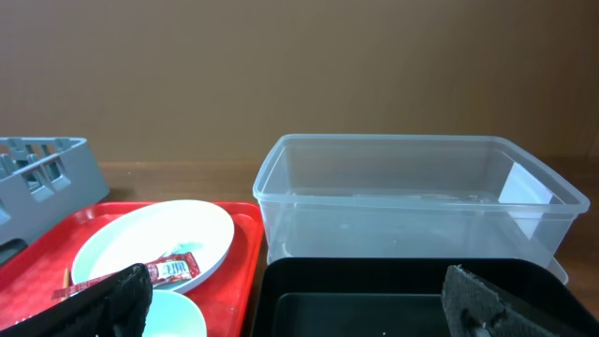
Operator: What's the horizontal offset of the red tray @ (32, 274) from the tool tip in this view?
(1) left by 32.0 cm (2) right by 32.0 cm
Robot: (1)
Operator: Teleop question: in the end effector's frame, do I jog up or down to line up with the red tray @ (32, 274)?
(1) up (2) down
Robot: (2)
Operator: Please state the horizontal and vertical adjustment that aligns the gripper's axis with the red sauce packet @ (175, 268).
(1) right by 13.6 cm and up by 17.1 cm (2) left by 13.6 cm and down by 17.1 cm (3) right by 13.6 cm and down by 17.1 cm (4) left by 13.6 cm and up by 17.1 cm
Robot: (2)
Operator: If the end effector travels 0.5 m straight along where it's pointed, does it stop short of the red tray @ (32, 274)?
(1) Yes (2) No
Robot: (2)
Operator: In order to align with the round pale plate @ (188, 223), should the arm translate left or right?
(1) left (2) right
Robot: (1)
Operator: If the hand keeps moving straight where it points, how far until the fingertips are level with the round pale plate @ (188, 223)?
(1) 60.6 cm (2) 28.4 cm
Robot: (2)
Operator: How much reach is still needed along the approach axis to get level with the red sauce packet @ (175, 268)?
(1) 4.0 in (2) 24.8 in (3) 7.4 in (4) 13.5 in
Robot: (3)
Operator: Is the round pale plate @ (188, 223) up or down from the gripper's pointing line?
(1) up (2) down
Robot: (2)
